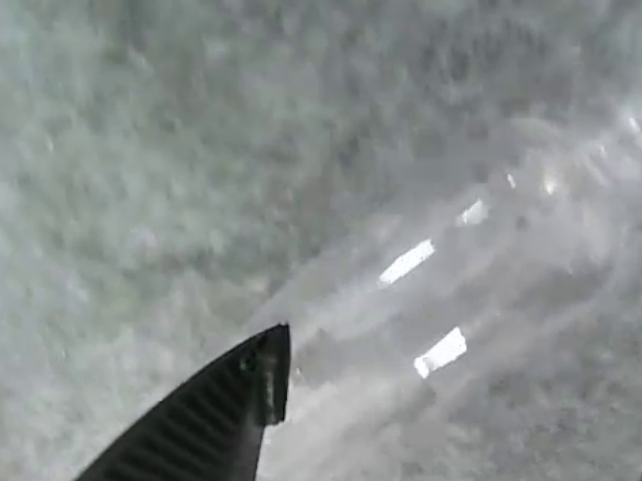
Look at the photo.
Nearer to camera: the spot at (280,480), or the spot at (195,169)?
A. the spot at (195,169)
B. the spot at (280,480)
Answer:
A
Nearer to camera: the spot at (248,355), or the spot at (101,122)?
A. the spot at (248,355)
B. the spot at (101,122)
Answer:
A
How far off is the spot at (106,99) from whoever took this picture?
A. 38cm
B. 27cm
C. 14cm
D. 19cm
Answer:
C
What's the 3D distance the spot at (248,355) to the spot at (106,99)?
A. 3cm
B. 7cm
Answer:
B
What's the straight distance from the spot at (280,480) over to the spot at (101,122)?
A. 12cm
B. 25cm
Answer:
A
Along the viewing direction, how far away is the spot at (246,116)?
A. 7cm
B. 14cm
Answer:
B
